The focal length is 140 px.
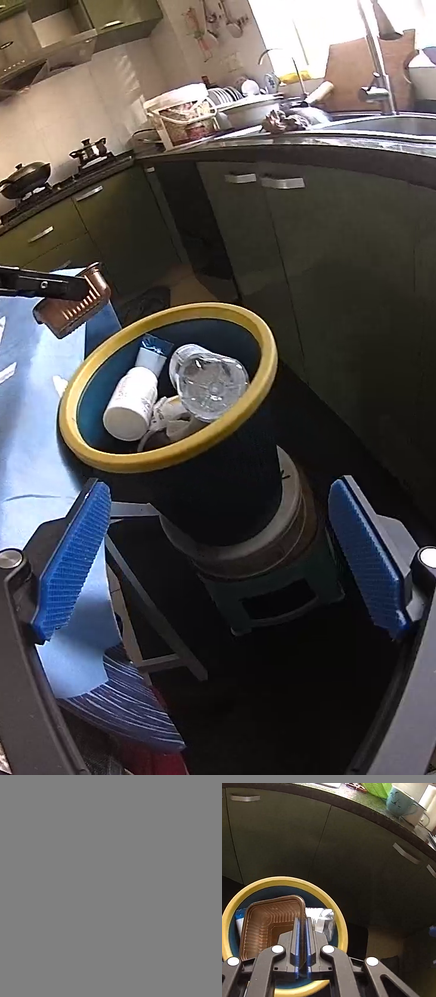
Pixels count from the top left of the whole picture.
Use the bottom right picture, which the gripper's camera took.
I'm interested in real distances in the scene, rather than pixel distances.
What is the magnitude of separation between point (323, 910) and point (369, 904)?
535mm

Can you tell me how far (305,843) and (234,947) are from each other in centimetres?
42.0

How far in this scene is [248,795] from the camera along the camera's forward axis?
1.135ft

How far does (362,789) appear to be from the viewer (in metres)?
0.477

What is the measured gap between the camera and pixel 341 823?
409 mm

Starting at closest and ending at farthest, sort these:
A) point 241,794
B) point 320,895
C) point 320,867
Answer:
point 320,895 → point 241,794 → point 320,867

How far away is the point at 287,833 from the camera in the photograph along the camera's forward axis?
18.42 inches

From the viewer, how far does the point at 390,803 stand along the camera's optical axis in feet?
1.244

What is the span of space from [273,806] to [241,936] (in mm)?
429

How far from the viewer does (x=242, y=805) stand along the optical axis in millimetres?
376

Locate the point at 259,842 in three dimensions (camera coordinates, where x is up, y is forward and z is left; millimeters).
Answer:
(207, 519, 291)

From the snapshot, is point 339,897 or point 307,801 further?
point 339,897

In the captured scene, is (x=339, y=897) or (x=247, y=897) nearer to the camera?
(x=247, y=897)

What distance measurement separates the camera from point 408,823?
0.422 metres

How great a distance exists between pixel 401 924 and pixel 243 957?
947mm

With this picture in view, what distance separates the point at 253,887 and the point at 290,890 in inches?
3.22

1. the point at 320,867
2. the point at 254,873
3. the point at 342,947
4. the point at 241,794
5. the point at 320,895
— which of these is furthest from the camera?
the point at 254,873

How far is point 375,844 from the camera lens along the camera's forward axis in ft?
1.461

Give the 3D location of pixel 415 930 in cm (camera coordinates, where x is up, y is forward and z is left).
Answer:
(-29.7, 88.4, -66.7)

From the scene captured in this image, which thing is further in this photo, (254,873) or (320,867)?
(254,873)

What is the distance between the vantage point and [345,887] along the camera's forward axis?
2.153ft

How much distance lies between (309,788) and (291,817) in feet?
0.428

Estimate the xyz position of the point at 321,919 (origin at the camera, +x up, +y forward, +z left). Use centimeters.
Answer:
(-4.9, 23.2, 1.2)
